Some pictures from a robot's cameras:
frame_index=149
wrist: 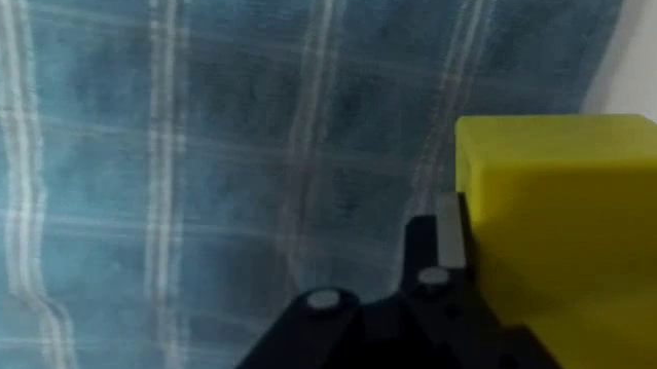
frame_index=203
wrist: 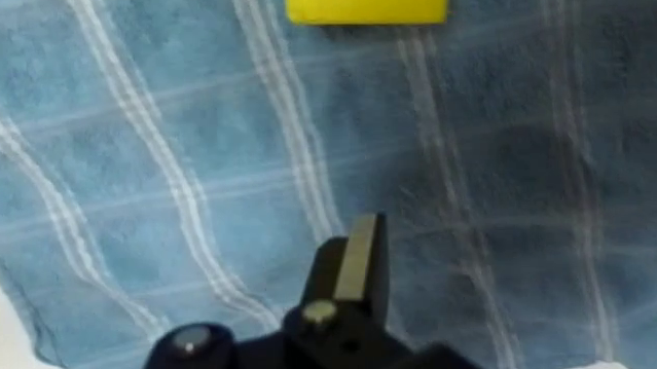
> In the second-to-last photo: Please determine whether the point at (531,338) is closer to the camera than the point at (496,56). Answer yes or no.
Yes.
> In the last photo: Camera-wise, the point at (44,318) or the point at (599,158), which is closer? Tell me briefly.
Looks like the point at (599,158).
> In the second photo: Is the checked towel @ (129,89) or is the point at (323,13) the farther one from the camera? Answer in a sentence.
It would be the checked towel @ (129,89).
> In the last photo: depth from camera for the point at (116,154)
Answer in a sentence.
The point at (116,154) sits about 32.3 cm away.
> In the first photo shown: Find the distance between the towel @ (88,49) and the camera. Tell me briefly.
About 29.2 cm from the camera.
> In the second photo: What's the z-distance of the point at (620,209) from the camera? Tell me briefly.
Depth: 32.3 cm.
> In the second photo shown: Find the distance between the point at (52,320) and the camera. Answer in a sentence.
It's about 39.4 cm away.
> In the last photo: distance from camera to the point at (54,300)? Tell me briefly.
38.5 cm, roughly.
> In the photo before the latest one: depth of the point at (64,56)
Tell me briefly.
Looks like 29.4 cm.
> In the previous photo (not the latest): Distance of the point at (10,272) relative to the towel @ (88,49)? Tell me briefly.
~12.9 cm
